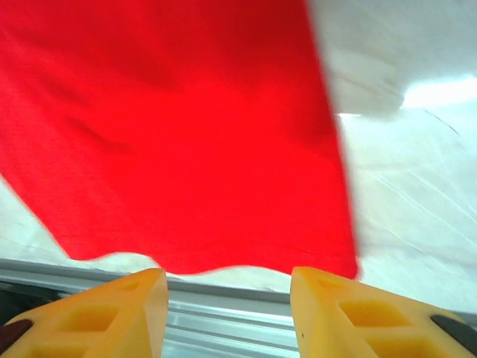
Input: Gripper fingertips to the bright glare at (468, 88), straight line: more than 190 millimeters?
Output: no
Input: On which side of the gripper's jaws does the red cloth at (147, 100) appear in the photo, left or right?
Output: left
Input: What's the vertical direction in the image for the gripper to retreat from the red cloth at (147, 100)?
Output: down
